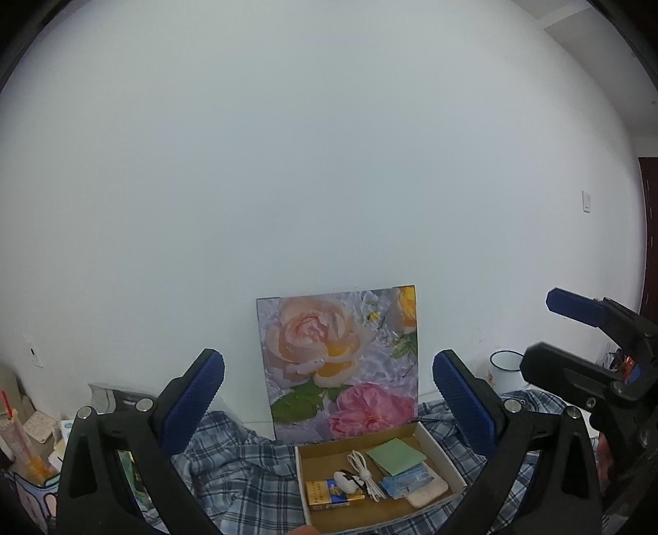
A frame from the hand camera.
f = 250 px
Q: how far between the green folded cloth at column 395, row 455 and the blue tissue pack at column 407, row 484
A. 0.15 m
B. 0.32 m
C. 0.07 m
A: C
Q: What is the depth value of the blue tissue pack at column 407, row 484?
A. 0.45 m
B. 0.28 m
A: B
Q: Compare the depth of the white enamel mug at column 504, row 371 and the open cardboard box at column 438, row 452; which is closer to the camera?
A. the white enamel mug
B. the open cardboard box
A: B
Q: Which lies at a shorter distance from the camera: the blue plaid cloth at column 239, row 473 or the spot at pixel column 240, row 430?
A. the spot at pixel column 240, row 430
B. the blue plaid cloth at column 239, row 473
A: B
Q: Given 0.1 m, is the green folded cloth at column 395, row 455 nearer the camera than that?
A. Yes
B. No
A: B
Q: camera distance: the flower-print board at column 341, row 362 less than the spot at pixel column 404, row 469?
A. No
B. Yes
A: A
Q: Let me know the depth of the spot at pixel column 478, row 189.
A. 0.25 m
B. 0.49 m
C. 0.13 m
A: B
